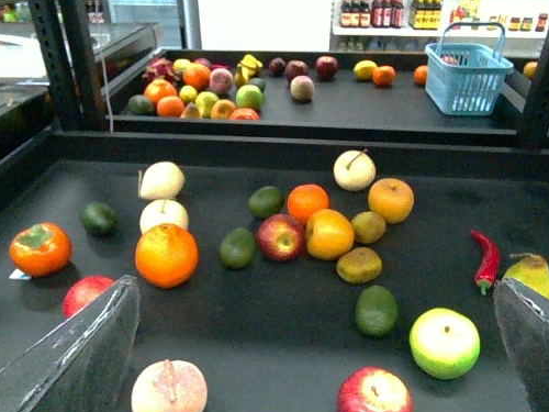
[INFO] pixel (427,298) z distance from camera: 67.8 cm
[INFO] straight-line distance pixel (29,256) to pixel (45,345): 69.9 cm
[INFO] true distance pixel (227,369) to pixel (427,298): 32.4 cm
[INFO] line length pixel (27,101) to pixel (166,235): 66.4 cm
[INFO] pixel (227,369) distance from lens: 57.4 cm
